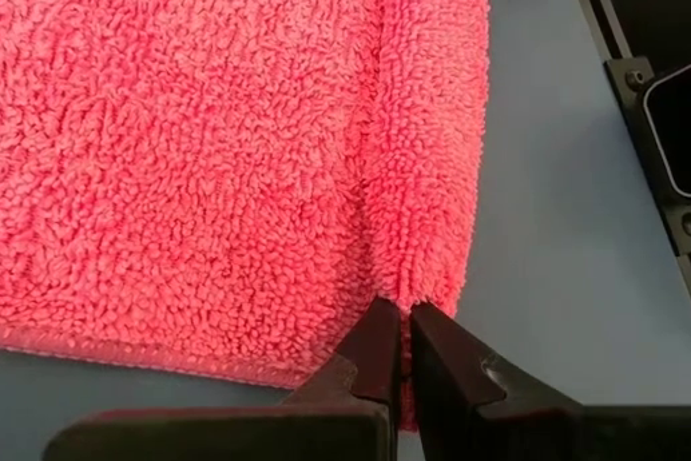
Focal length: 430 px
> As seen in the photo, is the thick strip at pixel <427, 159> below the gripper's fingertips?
nope
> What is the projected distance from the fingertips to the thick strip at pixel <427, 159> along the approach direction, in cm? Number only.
2.0
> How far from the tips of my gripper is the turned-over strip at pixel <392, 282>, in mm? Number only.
11
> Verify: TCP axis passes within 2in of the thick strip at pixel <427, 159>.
yep
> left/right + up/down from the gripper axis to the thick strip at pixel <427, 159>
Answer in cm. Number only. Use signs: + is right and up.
(0.7, 3.7)
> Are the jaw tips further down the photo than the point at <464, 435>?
nope
